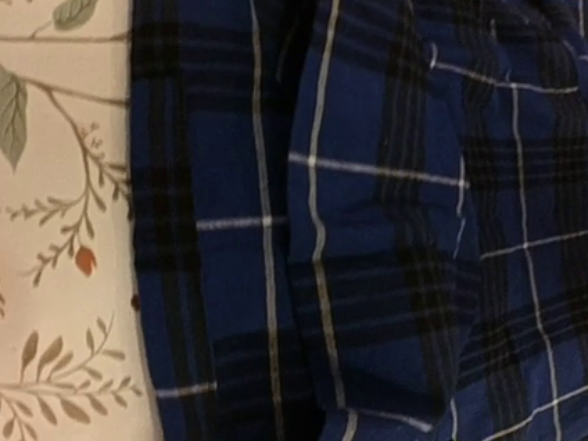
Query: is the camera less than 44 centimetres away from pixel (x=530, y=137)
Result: yep
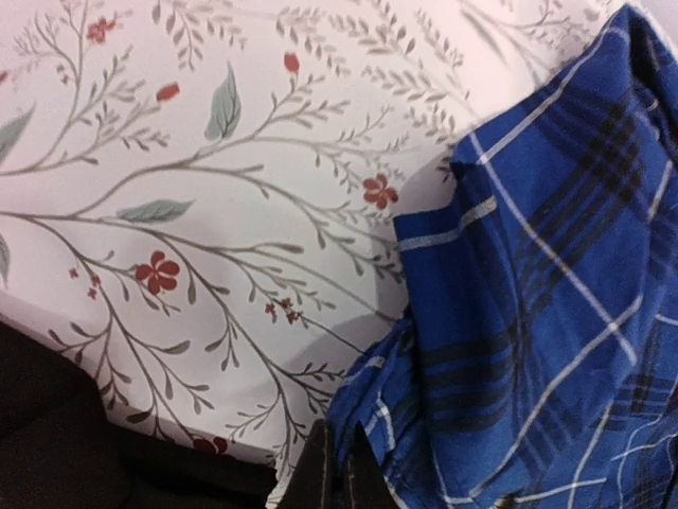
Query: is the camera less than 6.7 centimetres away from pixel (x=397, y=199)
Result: nope
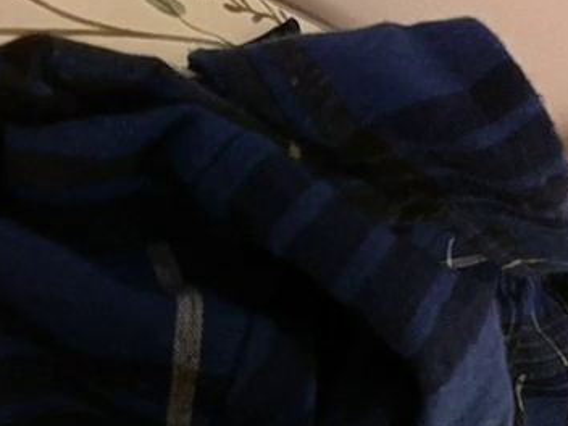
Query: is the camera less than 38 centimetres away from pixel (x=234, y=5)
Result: yep
